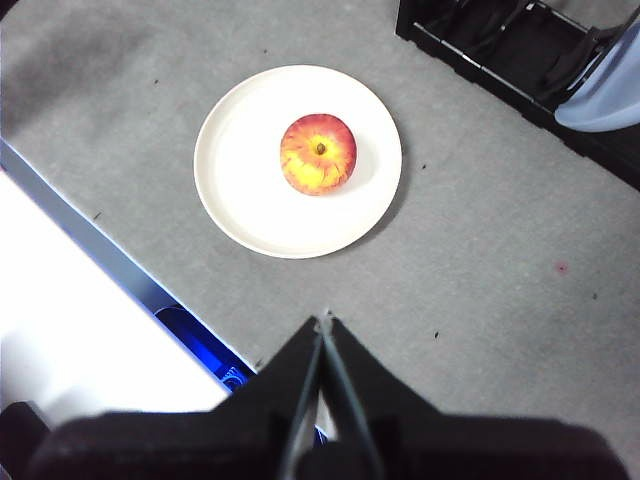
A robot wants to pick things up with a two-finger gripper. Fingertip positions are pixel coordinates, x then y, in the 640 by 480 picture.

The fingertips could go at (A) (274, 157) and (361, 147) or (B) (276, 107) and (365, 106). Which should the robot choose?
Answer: A

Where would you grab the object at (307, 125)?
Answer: [[271, 166], [366, 154]]

